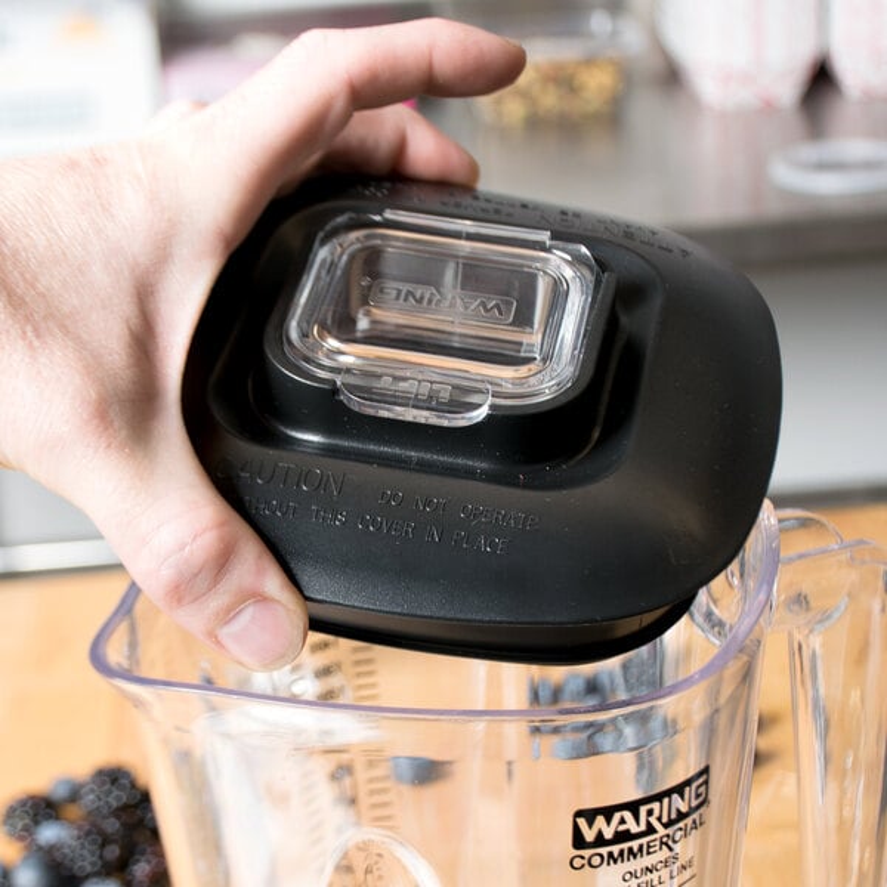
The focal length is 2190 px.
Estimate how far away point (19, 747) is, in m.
0.776
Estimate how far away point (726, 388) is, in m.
0.528
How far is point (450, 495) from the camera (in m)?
0.510
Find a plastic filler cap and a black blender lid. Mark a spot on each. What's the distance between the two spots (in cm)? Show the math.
Plastic filler cap: at (441, 318), depth: about 55.3 cm
Black blender lid: at (485, 414), depth: about 52.2 cm
Difference across the image: about 2.7 cm
Depth difference = 55.3 - 52.2 = 3.1 cm
Total distance = sqrt(difference across the image^2 + depth difference^2) = sqrt(2.7^2 + 3.1^2) = 4.1 cm
